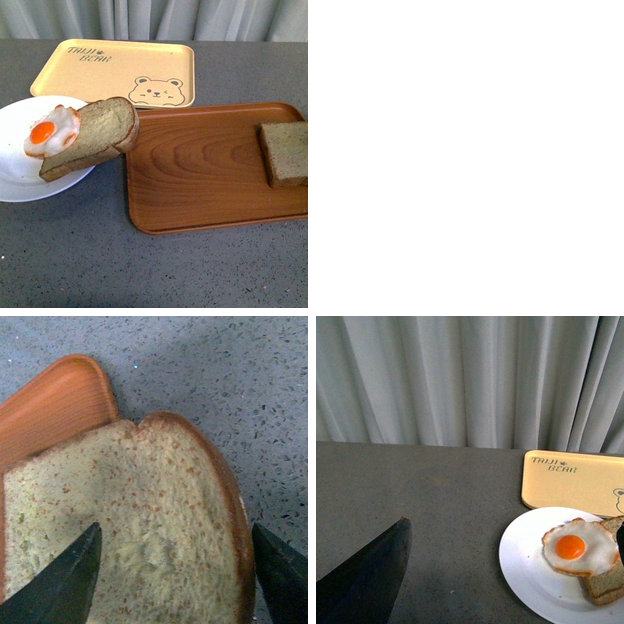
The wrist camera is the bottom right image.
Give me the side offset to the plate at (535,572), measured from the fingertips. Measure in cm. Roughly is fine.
6 right
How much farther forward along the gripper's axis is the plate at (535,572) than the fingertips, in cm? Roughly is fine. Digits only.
17
